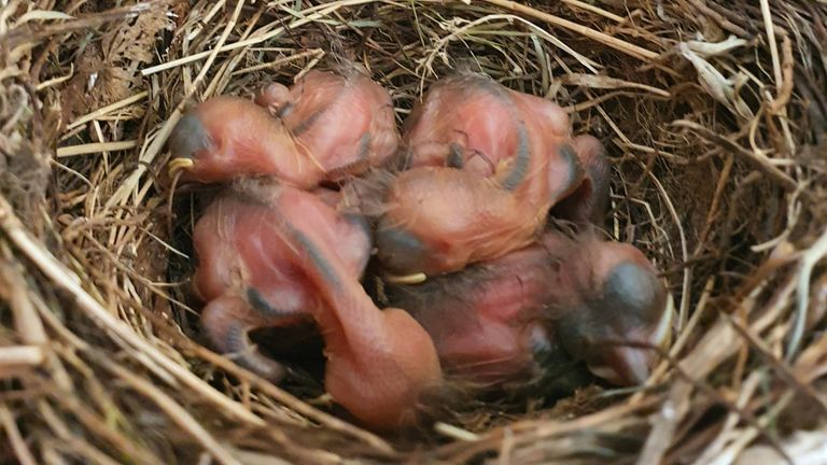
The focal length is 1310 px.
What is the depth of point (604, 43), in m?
0.252
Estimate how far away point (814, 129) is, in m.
0.211
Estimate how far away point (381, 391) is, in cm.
20.7
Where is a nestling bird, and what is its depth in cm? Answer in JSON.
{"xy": [545, 311], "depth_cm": 21.6}
